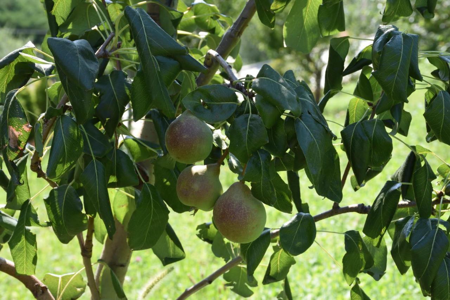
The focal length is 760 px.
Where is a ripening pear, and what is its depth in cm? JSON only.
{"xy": [239, 214], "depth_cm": 81.9}
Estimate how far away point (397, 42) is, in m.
0.86
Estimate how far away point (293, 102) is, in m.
0.79
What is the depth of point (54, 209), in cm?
96.9
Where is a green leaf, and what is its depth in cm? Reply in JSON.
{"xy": [149, 63], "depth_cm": 82.2}
